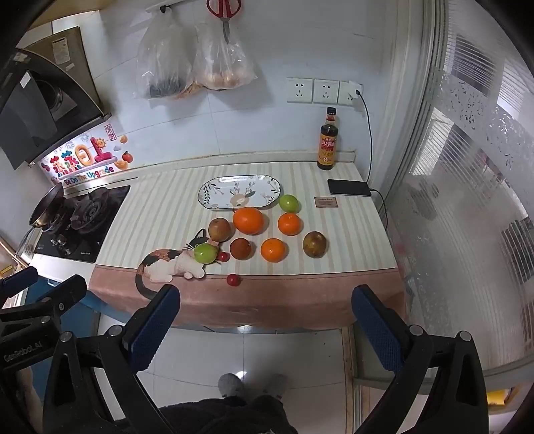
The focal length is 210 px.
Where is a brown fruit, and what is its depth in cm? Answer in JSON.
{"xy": [314, 244], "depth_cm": 50.6}
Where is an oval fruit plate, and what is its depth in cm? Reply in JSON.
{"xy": [247, 190], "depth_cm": 69.8}
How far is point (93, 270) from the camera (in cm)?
53.3
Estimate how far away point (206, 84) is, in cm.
47.2
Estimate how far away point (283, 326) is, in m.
0.57
